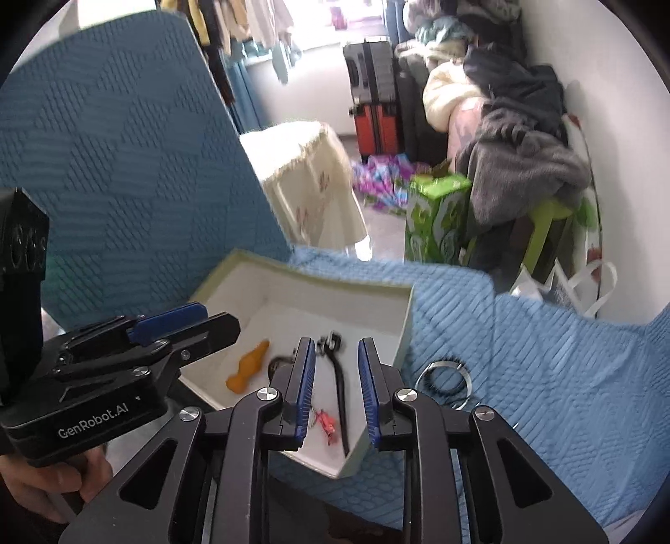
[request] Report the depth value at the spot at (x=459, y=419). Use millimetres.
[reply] ~65 mm.
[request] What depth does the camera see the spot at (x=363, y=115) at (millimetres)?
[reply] ~1243 mm.
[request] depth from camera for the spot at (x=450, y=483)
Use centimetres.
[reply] ~4.1 cm.
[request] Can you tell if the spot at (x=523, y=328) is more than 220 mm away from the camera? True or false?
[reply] True.
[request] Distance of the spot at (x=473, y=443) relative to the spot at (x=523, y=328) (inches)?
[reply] ~12.2 in.
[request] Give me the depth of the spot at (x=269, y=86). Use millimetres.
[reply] ~1738 mm.
